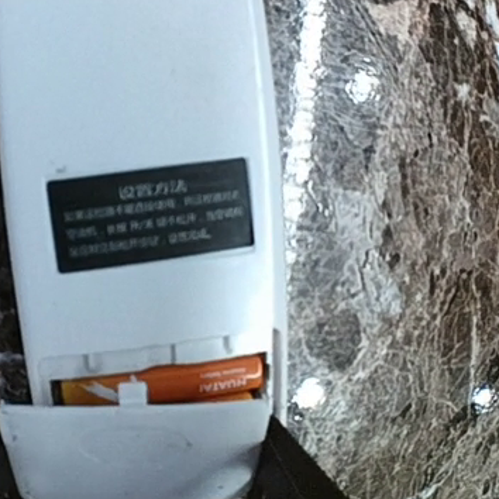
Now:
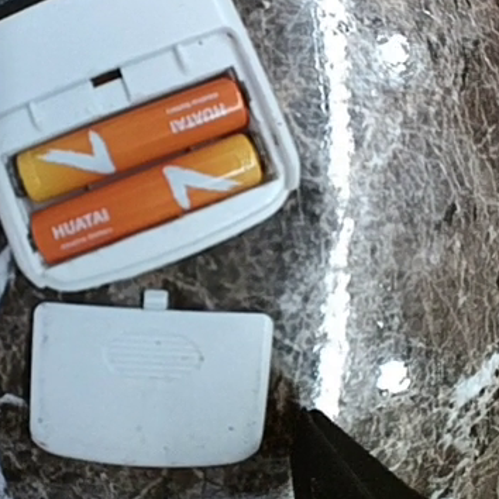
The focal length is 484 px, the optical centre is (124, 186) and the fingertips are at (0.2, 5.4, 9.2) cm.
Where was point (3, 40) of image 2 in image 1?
[79, 293]
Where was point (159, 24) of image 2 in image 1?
[222, 316]
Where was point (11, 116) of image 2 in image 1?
[69, 358]
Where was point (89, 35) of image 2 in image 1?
[161, 309]
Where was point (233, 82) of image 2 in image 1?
[260, 361]
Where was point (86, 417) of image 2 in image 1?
out of view
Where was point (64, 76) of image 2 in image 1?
[125, 342]
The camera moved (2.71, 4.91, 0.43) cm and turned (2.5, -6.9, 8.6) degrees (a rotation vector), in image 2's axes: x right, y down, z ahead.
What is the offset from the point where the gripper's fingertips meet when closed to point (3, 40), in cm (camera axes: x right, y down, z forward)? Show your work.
Same point in image 1: (79, 293)
Lens distortion: large, but it has little effect on this depth
Without the rotation = (79, 293) rotated by (-2.5, 6.9, -8.6) degrees = (155, 316)
Disparity in y = 316 - 40 = 276 px
Pixels from centre = 316 - 186 = 130 px
Depth = (focal length * move down - pixels from centre * move ahead) / disparity = (484 * 4.91 - 130 * 0.43) / 276 = (2376.44 - 55.9) / 276 = 2320.54 / 276 = 8.4 cm
Right of the camera ≈ -2.2 cm
Down from the camera ≈ -2.7 cm
Offset = (right, down, depth) - fingertips = (-2.2, -2.7, 8.4) - (0.2, 5.4, 9.2) = (-2.4, -8.1, -0.8) cm
Is that point where the fingertips would close? no
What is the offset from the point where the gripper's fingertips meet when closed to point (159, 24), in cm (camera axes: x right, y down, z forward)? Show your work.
Same point in image 1: (222, 316)
Lens distortion: small
Without the rotation = (222, 316) rotated by (-2.5, 6.9, -8.6) degrees = (307, 322)
Disparity in y = 322 - 24 = 298 px
Pixels from centre = 322 - 186 = 136 px
Depth = (focal length * move down - pixels from centre * move ahead) / disparity = (484 * 4.91 - 136 * 0.43) / 298 = (2376.44 - 58.48) / 298 = 2317.96 / 298 = 7.8 cm
Right of the camera = (x - centre x) * depth / focal length = (159 - 124) * 7.8 / 484 = 0.6 cm
Down from the camera = (y - centre y) * depth / focal length = (24 - 186) * 7.8 / 484 = -2.6 cm
Offset = (right, down, depth) - fingertips = (0.6, -2.6, 7.8) - (0.2, 5.4, 9.2) = (0.4, -8.0, -1.4) cm
Is that point where the fingertips would close? no
